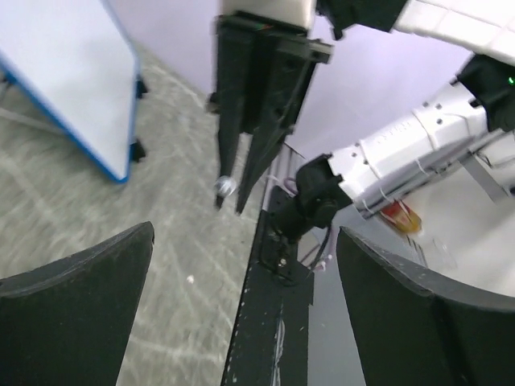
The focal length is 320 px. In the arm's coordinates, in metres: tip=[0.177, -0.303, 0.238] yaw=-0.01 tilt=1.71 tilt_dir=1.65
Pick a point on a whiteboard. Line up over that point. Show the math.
Whiteboard: pixel (67, 51)
Spot straight below the gripper: (99, 374)
Gap right in the picture ≈ -0.168 m
Gap up in the picture ≈ 0.252 m
Picture right, in the arm's axes = (cos(yaw), sin(yaw)) = (cos(-0.01), sin(-0.01)) = (1.000, -0.010)
Picture up, in the arm's axes = (-sin(yaw), cos(yaw)) = (0.010, 1.000)
Move = gap right × picture right + gap up × picture up = -0.168 × (1.000, -0.010) + 0.252 × (0.010, 1.000) = (-0.165, 0.254) m
Goal = tip + move = (0.177, -0.303) + (-0.165, 0.254) = (0.012, -0.049) m
Distance to move = √((-0.165)² + 0.254²) = 0.303 m
Lined up before moving (within 0.02 m)? 0.303 ≥ 0.02, so no
